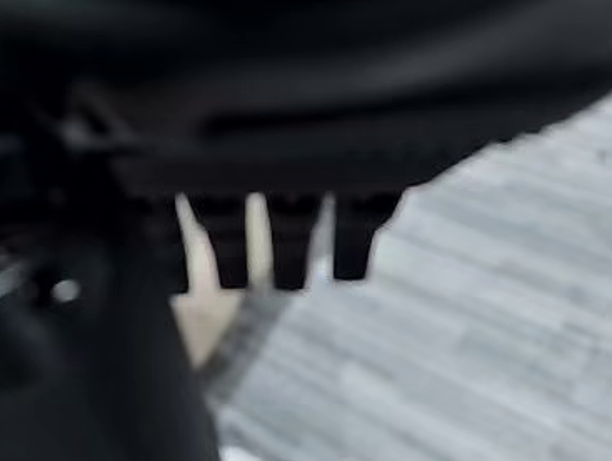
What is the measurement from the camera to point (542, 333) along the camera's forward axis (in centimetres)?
64.9

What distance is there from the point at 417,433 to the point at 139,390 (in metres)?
0.590

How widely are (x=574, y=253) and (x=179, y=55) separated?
75.2 cm

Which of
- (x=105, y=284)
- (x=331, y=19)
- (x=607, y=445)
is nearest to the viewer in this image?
(x=331, y=19)

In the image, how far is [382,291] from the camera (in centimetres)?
71.4

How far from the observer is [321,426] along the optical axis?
2.045ft

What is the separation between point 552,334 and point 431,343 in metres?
0.150

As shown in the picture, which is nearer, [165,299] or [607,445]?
[165,299]

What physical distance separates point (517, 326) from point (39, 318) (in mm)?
679

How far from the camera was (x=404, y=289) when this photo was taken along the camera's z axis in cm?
71.1

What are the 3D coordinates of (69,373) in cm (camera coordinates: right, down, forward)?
(-3.5, 2.1, 7.1)

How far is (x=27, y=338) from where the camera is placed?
0.219ft

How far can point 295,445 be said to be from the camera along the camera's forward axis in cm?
61.6

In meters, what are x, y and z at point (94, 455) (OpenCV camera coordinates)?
(-0.035, 0.037, 0.078)

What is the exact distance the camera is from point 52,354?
0.227 feet

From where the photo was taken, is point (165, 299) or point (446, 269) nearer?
point (165, 299)

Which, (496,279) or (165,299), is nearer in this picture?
(165,299)

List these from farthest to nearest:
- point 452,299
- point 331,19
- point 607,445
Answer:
point 452,299
point 607,445
point 331,19

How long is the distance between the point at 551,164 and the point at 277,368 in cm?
50.2

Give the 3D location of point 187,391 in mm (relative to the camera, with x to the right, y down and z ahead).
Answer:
(-24, 32, 97)

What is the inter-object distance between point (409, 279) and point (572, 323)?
0.211 meters

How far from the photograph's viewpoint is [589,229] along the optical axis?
0.717 m

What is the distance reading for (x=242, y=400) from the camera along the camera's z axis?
0.660 metres
